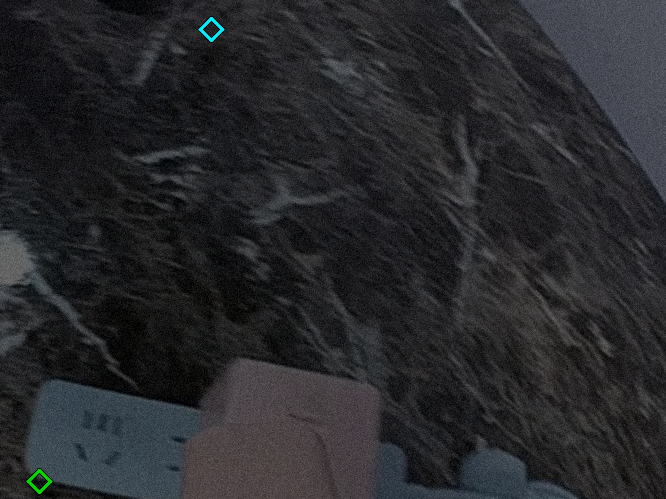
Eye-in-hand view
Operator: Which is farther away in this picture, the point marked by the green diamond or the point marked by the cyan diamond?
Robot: point marked by the cyan diamond
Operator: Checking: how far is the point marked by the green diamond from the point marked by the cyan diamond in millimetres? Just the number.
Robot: 298
